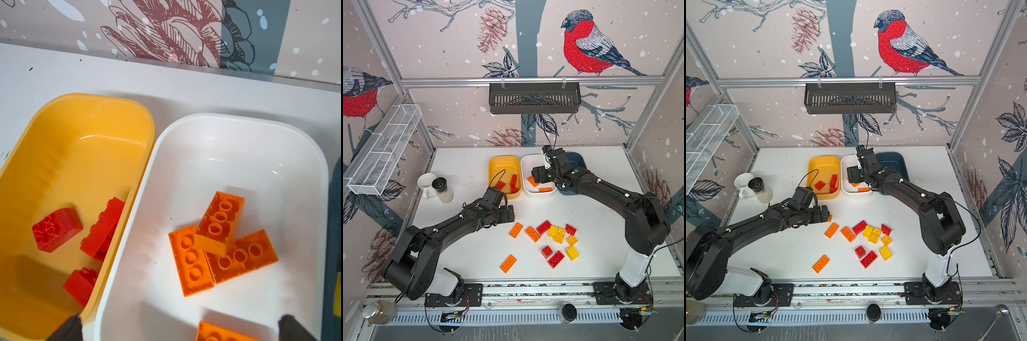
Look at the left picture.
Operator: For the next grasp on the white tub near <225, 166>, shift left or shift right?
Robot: right
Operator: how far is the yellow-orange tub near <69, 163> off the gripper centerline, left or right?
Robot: left: 156 mm
